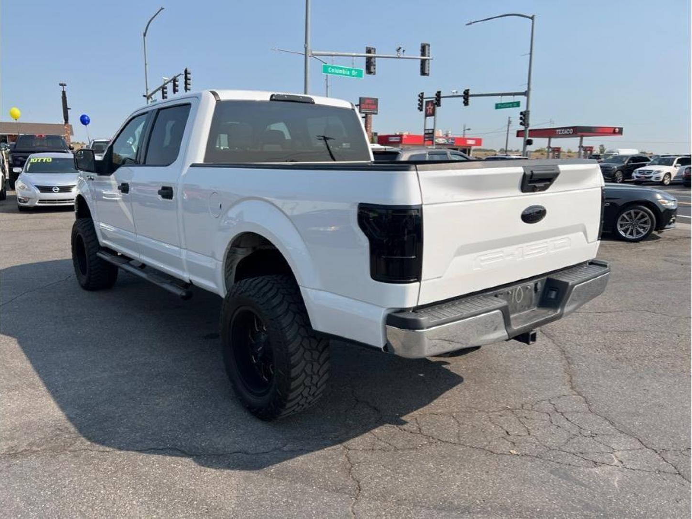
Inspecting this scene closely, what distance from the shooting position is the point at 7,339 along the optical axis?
4.67 meters

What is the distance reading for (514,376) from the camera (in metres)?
3.98

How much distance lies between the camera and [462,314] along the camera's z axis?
2.62m

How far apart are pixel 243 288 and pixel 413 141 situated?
65562mm

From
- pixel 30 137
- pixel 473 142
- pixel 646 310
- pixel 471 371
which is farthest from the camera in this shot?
pixel 473 142

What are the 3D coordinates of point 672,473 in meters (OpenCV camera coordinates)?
(1.66, 1.09, 2.77)

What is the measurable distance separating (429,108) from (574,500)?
53119 mm

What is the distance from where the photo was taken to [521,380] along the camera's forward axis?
3915mm

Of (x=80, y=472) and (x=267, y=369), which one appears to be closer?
(x=80, y=472)

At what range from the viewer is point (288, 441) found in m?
3.09

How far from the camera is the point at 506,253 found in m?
2.92

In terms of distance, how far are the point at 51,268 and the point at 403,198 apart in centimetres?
682

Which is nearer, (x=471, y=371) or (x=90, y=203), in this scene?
(x=471, y=371)

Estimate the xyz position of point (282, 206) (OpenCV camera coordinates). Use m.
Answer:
(-0.35, -0.29, 3.01)

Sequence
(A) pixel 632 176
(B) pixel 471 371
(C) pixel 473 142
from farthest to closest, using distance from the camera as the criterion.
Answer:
(C) pixel 473 142 > (A) pixel 632 176 > (B) pixel 471 371

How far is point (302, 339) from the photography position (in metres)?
2.95

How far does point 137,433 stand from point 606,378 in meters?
3.20

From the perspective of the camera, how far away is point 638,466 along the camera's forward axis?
2.83m

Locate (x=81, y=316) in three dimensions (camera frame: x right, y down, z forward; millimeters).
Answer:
(-2598, 565, 5338)

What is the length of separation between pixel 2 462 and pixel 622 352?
441cm

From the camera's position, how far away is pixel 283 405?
304 cm

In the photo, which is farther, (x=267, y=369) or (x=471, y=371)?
(x=471, y=371)

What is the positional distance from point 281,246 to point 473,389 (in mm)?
1735
